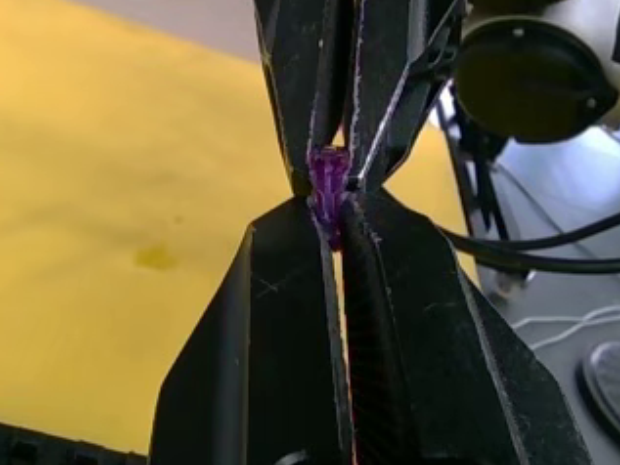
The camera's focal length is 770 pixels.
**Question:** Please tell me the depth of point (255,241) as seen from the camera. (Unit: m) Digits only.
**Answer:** 0.082

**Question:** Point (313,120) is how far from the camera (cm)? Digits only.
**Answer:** 10.4

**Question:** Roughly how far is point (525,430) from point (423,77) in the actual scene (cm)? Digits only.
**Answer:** 6.2

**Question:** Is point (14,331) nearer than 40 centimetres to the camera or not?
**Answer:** Yes.

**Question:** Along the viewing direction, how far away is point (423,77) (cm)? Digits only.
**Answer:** 11.2

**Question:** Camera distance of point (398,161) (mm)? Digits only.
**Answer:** 107

